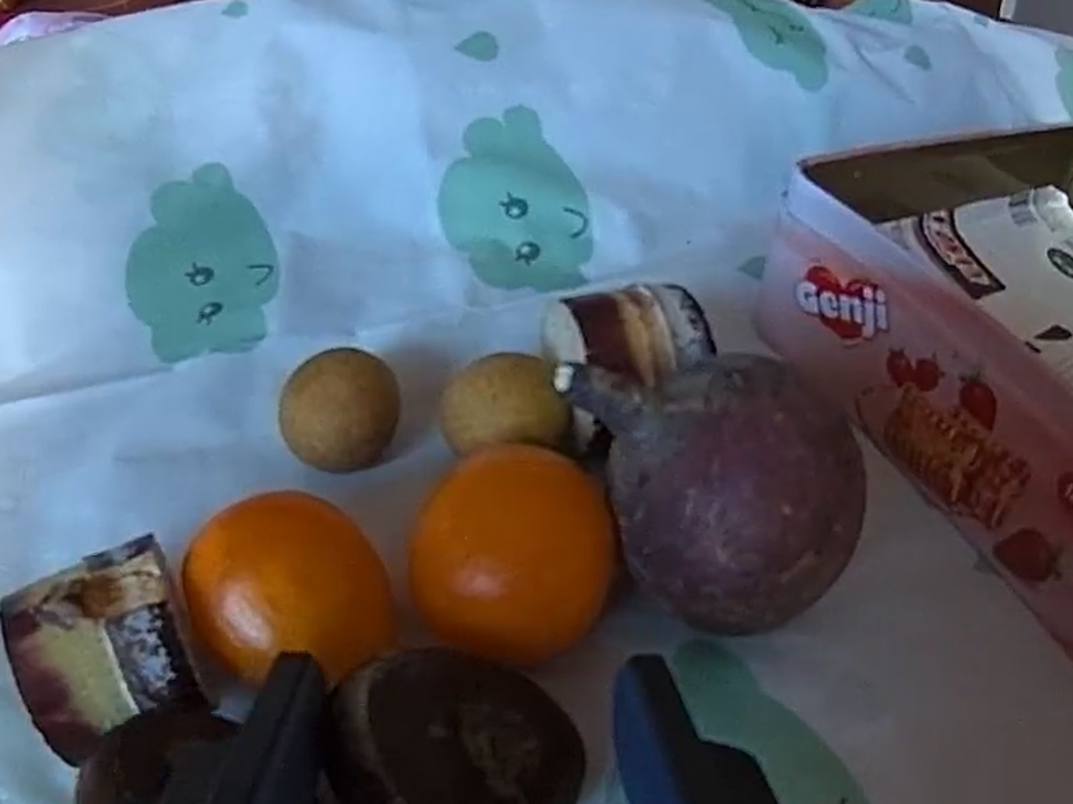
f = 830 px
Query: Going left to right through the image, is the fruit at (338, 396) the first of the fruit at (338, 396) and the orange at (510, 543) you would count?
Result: Yes
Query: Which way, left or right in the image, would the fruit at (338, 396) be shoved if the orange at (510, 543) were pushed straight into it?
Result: Left
